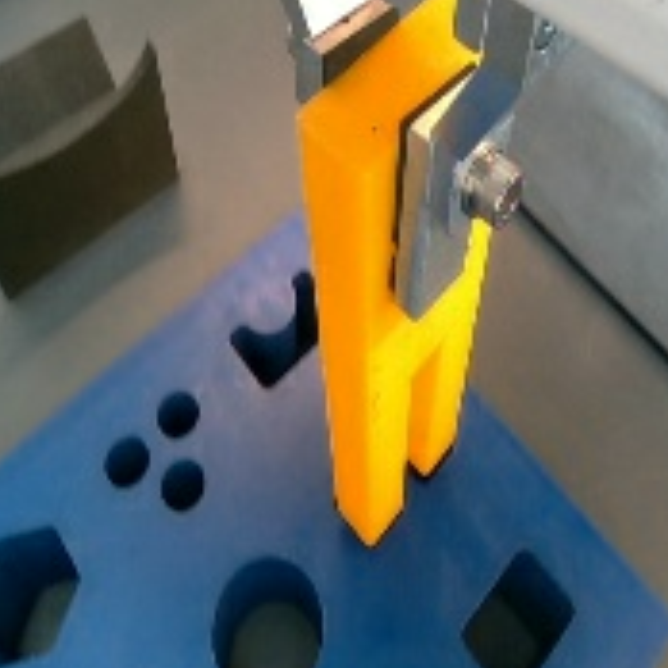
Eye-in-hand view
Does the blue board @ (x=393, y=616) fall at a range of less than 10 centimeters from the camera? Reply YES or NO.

NO

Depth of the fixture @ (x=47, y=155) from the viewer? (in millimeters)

328

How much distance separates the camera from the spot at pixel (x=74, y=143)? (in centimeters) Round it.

34

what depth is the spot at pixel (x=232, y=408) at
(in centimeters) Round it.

27

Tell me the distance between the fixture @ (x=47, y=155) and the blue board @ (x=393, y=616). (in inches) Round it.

10

